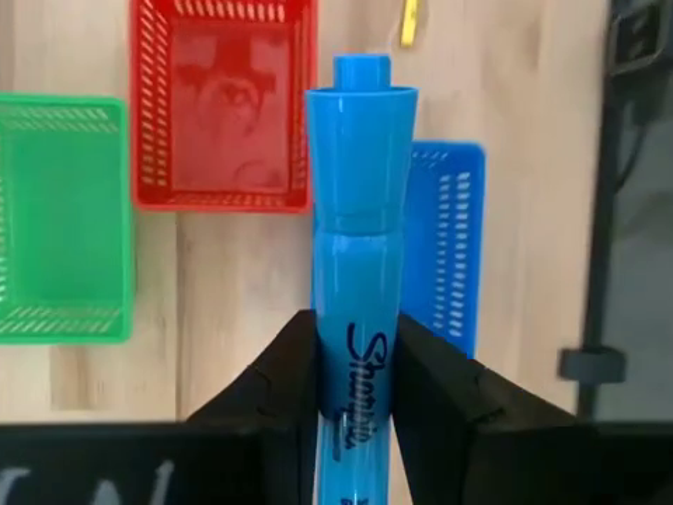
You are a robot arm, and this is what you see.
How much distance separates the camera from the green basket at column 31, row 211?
About 313 mm.
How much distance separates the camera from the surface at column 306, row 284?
About 351 mm.
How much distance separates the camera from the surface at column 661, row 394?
About 410 mm.
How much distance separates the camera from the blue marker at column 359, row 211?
About 75 mm.
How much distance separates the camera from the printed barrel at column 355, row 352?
About 83 mm.
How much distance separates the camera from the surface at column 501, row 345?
About 381 mm.
